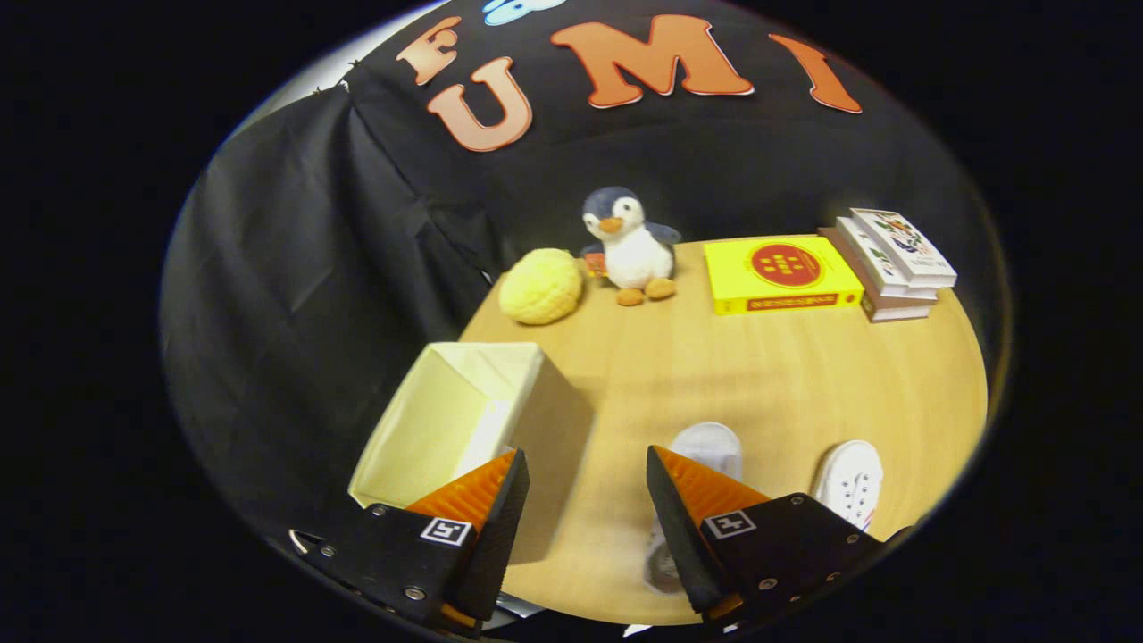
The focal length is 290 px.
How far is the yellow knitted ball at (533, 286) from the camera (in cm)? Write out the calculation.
Physical size ≈ 14.7 cm
Edge pixels: (501, 286), (581, 286)
Apparent size = 581 - 501 = 80 px
Distance from the camera = focal length * physical size / apparent size = 290 * 14.7 / 80 = 53.3 cm
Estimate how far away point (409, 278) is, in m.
0.869
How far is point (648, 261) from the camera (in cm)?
45.7
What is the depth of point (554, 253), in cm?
55.2
